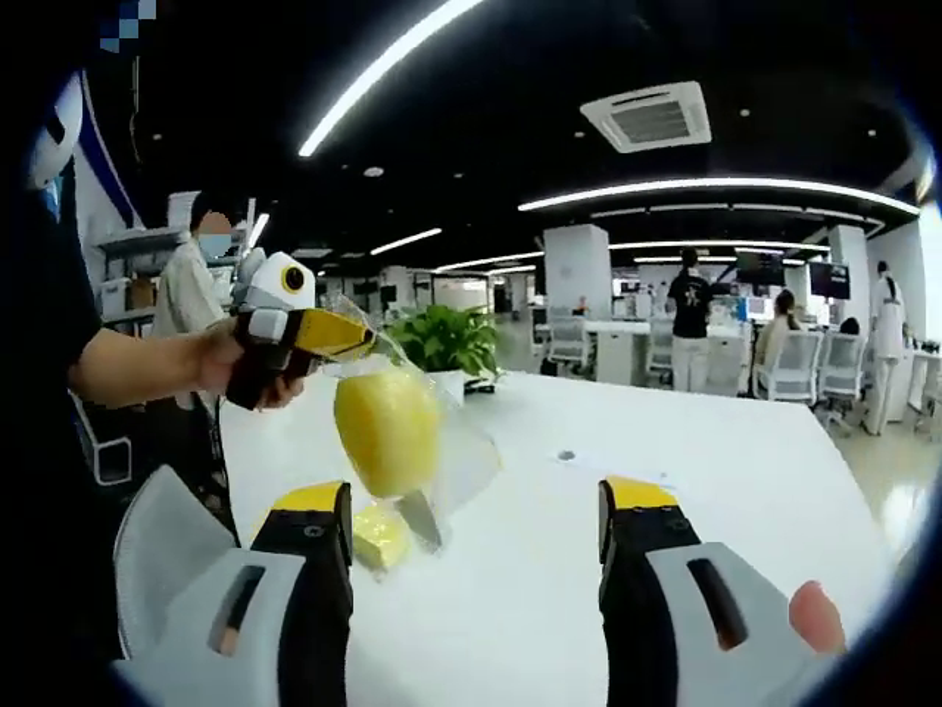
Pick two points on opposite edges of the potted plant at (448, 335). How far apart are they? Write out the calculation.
Actual size ~ 24.0 cm
Edges: (427, 308), (479, 376)
Size in pixels = sqrt((479 - 427)**2 + (376 - 308)**2) = 86 px
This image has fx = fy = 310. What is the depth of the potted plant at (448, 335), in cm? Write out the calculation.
Depth = focal length * actual size / size in pixels = 310 * 24.0 / 86 = 86.5 cm
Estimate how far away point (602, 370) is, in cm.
307.7
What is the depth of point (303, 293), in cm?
26.0
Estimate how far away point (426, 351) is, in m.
0.815
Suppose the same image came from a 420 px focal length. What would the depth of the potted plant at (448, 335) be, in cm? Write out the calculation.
Depth = focal length * actual size / size in pixels = 420 * 24.0 / 86 = 117.2 cm
